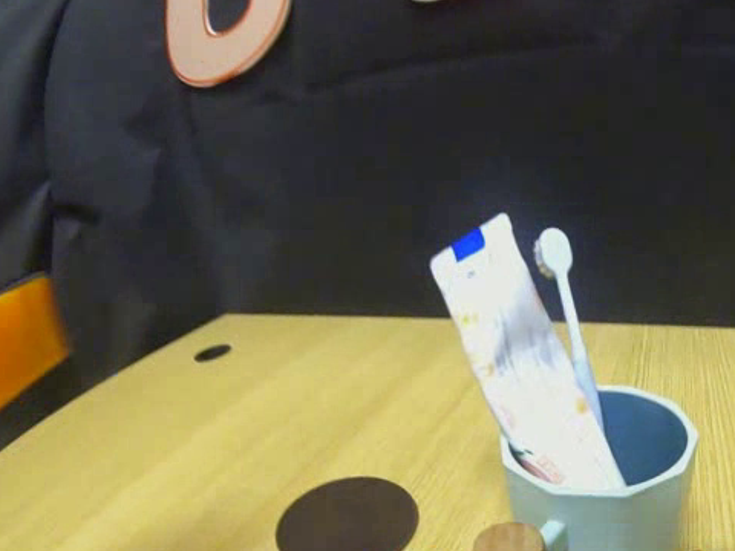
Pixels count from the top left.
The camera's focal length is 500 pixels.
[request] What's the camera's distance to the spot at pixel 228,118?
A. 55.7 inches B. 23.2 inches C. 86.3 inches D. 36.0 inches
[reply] B
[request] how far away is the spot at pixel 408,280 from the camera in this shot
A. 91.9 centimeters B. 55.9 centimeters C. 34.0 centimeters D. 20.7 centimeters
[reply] B
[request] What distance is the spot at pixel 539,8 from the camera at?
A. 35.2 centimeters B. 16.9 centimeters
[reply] A
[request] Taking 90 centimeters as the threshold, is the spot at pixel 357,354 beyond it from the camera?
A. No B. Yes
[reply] A
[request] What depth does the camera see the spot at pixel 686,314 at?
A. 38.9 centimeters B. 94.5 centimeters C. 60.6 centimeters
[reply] A
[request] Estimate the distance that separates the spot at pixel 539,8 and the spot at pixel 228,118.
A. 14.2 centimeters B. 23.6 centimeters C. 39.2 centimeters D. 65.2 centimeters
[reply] C
